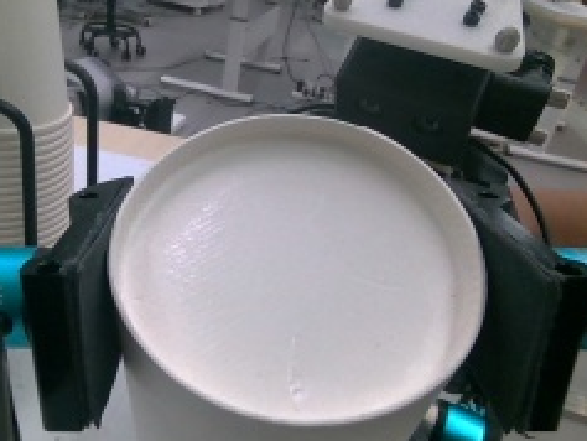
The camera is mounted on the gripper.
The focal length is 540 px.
<question>Of pixel column 268, row 92 and pixel column 409, row 283, which one is farther from the camera?</question>
<answer>pixel column 268, row 92</answer>
<question>For this image, determine the depth of pixel column 8, row 189. [cm] Round it. Digits only.</question>
<answer>26</answer>
<question>What is the distance between the camera and pixel column 234, row 87? [cm] Round it. Digits only.</question>
<answer>271</answer>
<question>Work out how far pixel column 182, row 417 is from the camera's viewpoint. [cm] Round it. Digits only.</question>
<answer>7</answer>
